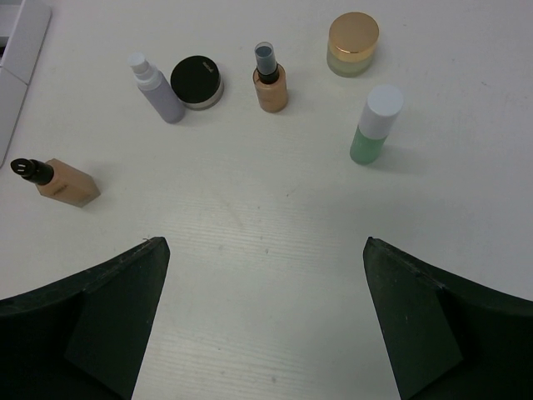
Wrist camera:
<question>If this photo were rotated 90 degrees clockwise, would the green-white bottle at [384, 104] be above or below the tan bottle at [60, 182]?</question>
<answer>Below.</answer>
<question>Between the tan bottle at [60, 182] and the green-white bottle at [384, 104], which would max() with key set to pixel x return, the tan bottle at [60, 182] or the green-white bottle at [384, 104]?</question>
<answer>The green-white bottle.</answer>
